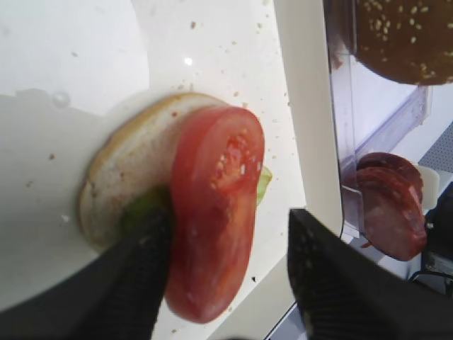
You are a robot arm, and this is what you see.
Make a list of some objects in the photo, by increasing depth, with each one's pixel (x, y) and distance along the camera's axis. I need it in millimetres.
1. white tray: [72, 71], 122 mm
2. sesame burger bun: [138, 158], 136 mm
3. green lettuce leaf: [158, 198], 145 mm
4. sesame burger bun: [408, 42], 167 mm
5. red meat slice: [393, 222], 233 mm
6. red meat slice: [400, 165], 252 mm
7. clear plastic container: [372, 112], 289 mm

